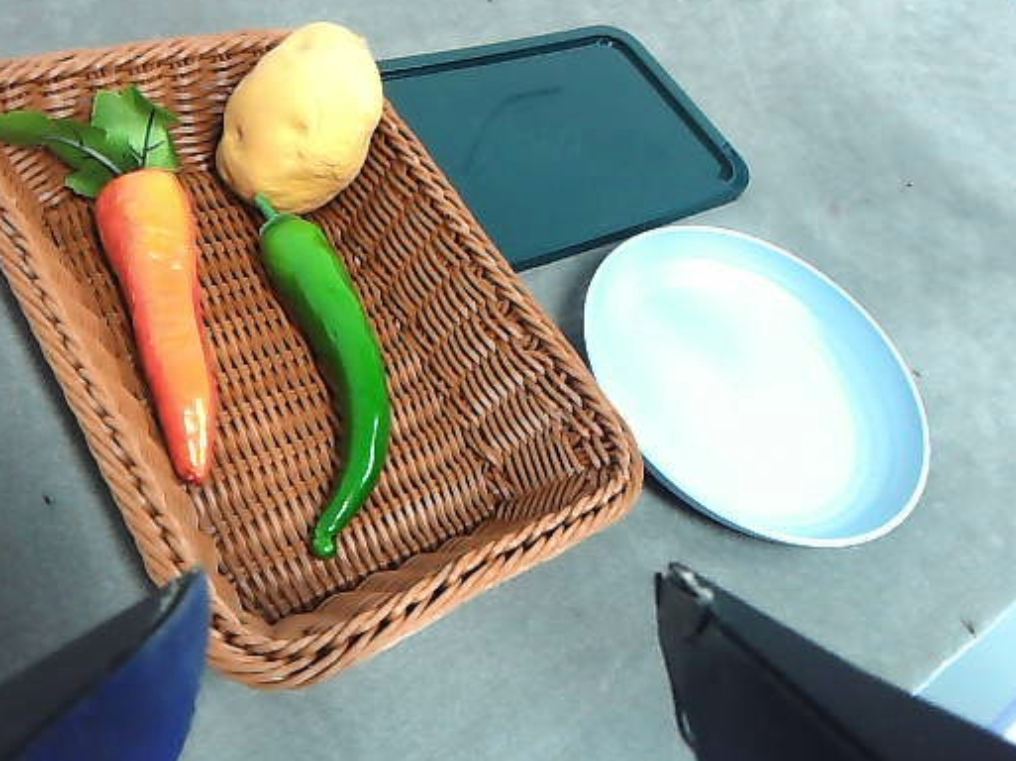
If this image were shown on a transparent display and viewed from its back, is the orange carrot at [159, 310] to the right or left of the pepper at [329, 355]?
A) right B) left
A
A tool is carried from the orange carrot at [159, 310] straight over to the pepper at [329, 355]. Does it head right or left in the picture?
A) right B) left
A
